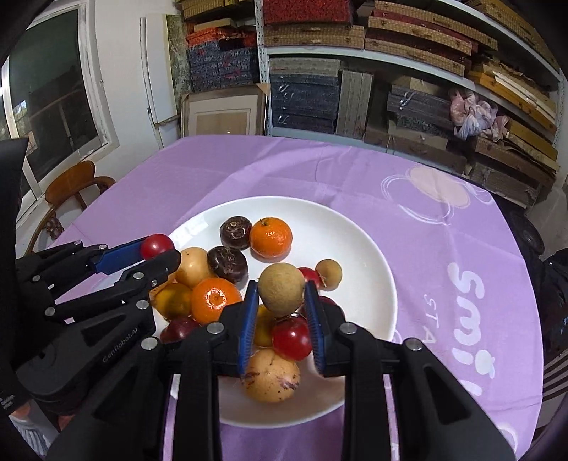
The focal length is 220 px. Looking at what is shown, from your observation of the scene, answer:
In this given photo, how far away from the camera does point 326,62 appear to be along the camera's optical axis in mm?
872

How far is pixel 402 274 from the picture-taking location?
0.754 feet

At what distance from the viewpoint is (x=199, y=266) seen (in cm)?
20.6

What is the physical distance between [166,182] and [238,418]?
17.59 inches

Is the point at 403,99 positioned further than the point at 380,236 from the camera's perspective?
Yes

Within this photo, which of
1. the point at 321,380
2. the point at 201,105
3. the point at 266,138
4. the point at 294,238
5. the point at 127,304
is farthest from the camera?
the point at 201,105

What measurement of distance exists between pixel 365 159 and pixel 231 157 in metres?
0.304

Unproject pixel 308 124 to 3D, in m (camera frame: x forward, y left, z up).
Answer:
(1.166, -0.167, 0.645)

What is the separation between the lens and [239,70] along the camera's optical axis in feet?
3.539

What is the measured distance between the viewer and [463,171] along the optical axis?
86.7cm

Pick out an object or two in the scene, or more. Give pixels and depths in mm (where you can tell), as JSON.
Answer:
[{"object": "tan round longan", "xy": [281, 289], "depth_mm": 115}, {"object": "wooden chair", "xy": [71, 181]}, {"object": "window", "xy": [46, 89]}, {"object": "white plate", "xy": [359, 245], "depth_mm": 231}, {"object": "red tomato", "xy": [156, 245], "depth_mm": 148}]

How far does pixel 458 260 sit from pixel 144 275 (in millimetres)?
360

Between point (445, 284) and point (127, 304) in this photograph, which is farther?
point (445, 284)

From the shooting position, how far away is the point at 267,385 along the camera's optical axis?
12.5cm

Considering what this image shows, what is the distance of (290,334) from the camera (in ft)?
0.456

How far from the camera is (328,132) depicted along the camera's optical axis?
115.6cm

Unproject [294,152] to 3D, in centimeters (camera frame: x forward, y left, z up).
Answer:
(46.0, -3.1, 18.0)

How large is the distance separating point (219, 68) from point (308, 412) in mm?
1632
